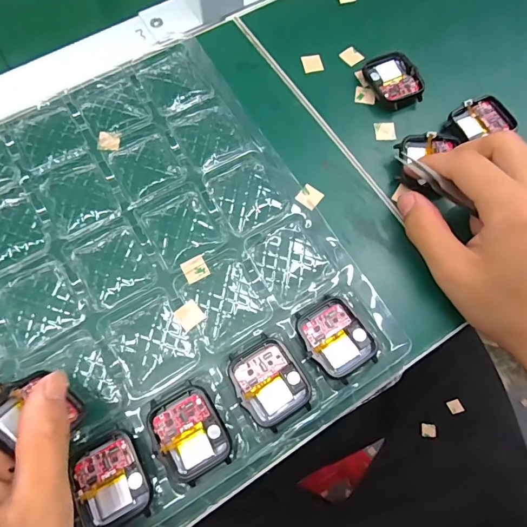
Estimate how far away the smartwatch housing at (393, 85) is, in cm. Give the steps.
Endpoints: (381, 55), (406, 107)
True span ≈ 4.4 cm
Span in pixels = √((406 − 381)² + (107 − 55)²) = 58 px
Focal length ≈ 390 px
Distance = focal length × true span / span in pixels = 390 × 4.4 / 58 = 29.6 cm
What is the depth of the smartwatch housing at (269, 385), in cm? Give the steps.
Endpoints: (246, 350), (290, 416)
True span ≈ 4.6 cm
Span in pixels = √((290 − 246)² + (416 − 350)²) = 79 px
Distance = focal length × true span / span in pixels = 390 × 4.6 / 79 = 22.7 cm
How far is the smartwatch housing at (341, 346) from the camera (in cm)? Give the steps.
Endpoints: (311, 308), (357, 369)
True span ≈ 4.5 cm
Span in pixels = √((357 − 311)² + (369 − 308)²) = 76 px
Distance = focal length × true span / span in pixels = 390 × 4.5 / 76 = 23.1 cm
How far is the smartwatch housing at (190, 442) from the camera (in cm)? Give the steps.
Endpoints: (181, 390), (228, 463)
True span ≈ 4.8 cm
Span in pixels = √((228 − 181)² + (463 − 390)²) = 87 px
Distance = focal length × true span / span in pixels = 390 × 4.8 / 87 = 21.5 cm
